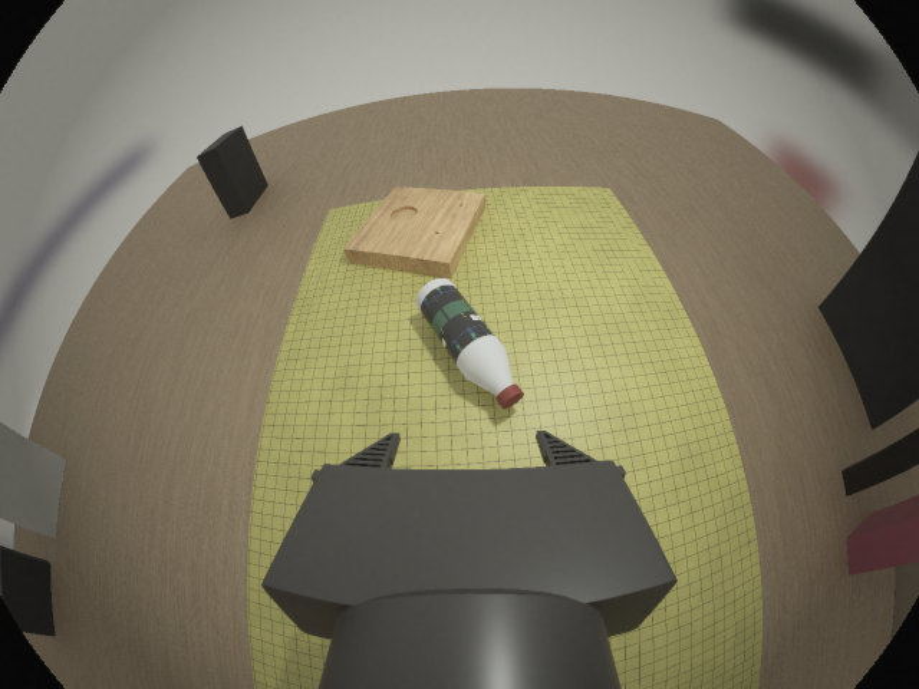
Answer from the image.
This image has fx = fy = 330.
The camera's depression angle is 57 deg.
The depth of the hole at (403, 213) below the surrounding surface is 9 mm.
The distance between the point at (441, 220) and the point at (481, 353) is 299 mm.
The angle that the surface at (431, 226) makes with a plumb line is 90 deg.
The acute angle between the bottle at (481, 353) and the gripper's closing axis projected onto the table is 60 deg.
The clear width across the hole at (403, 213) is 52 mm.
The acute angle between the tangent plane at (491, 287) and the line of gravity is 90 deg.
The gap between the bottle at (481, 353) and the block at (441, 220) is 45 mm.
